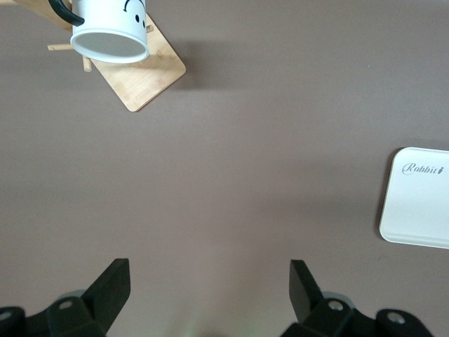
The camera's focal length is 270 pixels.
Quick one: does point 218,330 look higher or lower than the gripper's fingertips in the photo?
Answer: lower
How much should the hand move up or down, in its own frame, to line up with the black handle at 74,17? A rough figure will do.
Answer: 0.21 m up
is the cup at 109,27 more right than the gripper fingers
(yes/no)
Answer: no
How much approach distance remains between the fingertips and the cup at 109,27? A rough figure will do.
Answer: 0.15 m
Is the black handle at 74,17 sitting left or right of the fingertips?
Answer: left
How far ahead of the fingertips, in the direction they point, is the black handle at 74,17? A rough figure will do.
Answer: 0.14 m
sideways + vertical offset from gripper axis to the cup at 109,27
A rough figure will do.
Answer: 0.12 m left and 0.21 m up
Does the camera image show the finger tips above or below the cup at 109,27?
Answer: below
